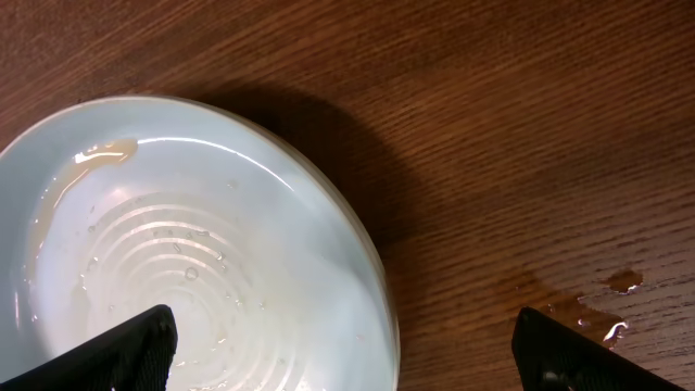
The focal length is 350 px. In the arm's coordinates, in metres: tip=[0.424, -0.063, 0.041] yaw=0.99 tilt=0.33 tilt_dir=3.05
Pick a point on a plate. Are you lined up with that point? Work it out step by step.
Plate: at (167, 210)
Where the gripper would land: (358, 281)
Gap right in the picture ≈ -0.083 m
Gap up in the picture ≈ 0.021 m
Picture right, in the arm's axes = (cos(yaw), sin(yaw)) = (cos(0.99), sin(0.99)) = (0.549, 0.836)
Picture up, in the arm's axes = (-sin(yaw), cos(yaw)) = (-0.836, 0.549)
Move = gap right * picture right + gap up * picture up = -0.083 * (0.549, 0.836) + 0.021 * (-0.836, 0.549) = (-0.063, -0.058) m
New position = tip + move = (0.424, -0.063) + (-0.063, -0.058) = (0.361, -0.121) m
Length of the move = sqrt((-0.063)^2 + (-0.058)^2) = 0.086 m
Lined up (within 0.02 m)? 0.086 >= 0.02, so no
